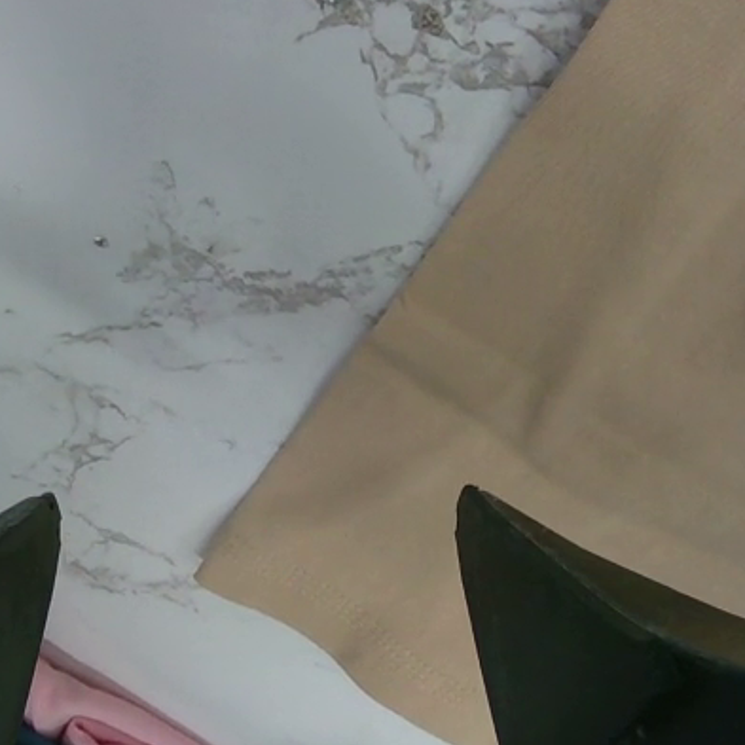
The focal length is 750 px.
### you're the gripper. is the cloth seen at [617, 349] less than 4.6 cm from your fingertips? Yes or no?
No

